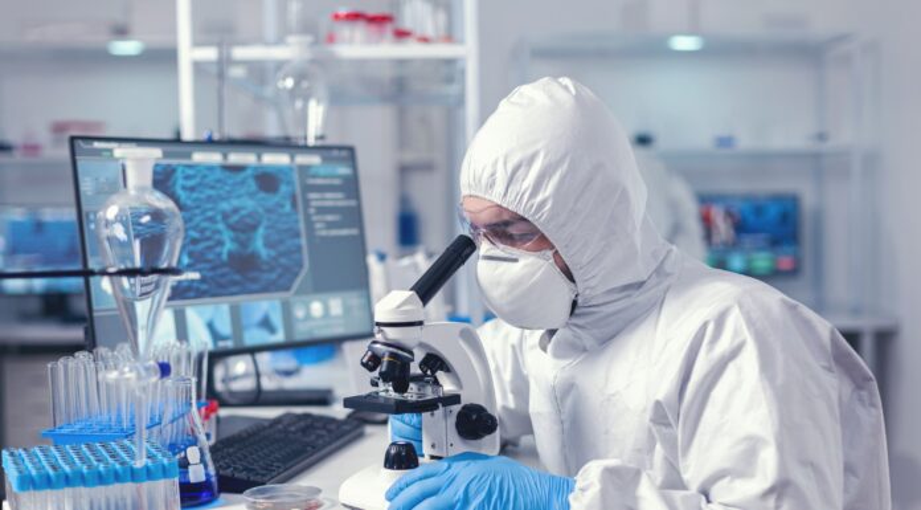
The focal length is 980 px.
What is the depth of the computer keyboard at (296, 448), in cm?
141.6
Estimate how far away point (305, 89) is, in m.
2.13
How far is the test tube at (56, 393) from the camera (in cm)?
114.6
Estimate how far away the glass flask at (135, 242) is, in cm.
116.7
